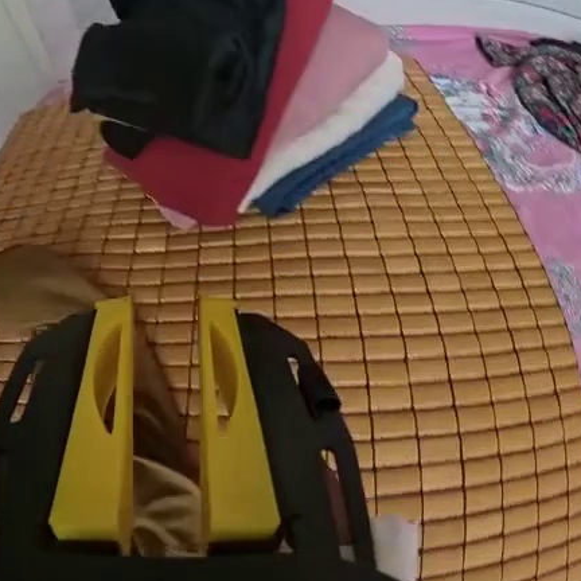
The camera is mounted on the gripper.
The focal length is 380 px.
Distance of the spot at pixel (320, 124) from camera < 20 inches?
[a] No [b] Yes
[b]
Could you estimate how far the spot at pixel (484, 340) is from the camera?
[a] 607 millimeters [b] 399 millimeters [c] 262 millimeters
[b]
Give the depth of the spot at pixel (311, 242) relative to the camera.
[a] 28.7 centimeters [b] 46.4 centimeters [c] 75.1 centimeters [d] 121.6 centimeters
[b]
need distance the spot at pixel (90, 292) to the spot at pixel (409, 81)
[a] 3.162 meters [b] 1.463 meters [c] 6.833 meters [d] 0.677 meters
[d]
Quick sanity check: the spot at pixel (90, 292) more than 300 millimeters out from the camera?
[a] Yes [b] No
[a]
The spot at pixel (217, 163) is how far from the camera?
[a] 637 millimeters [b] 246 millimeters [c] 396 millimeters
[c]
